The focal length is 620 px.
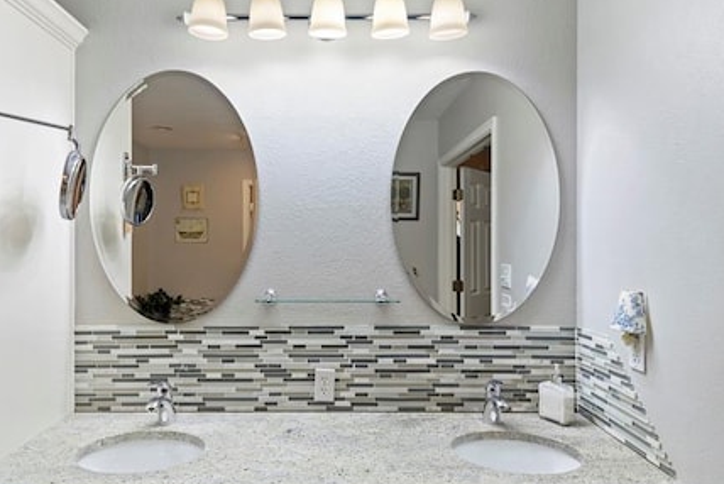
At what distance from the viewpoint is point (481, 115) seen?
6.91 feet

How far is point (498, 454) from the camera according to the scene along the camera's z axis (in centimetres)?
192

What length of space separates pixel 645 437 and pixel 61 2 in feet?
7.25

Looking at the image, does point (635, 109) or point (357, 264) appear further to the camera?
point (357, 264)

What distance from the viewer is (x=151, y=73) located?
2.03 meters

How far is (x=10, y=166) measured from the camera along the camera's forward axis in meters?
1.62

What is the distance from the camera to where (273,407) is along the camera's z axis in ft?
6.76

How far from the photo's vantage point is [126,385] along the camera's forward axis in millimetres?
2023

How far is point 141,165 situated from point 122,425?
0.84 m

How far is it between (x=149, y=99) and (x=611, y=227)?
152 cm

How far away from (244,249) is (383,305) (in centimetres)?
50

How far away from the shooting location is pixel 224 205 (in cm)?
205

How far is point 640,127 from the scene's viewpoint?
67.4 inches

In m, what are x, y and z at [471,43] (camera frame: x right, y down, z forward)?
(0.36, -0.67, 2.11)

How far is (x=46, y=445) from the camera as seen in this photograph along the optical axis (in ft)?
5.52

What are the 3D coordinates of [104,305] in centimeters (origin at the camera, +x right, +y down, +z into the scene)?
(-87, 21, 203)

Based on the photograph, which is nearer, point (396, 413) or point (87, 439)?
point (87, 439)

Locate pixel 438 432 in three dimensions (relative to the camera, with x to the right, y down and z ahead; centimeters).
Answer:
(23, 58, 191)

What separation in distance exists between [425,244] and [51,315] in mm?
1218

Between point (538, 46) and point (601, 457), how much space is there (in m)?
1.30

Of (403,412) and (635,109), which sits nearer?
(635,109)
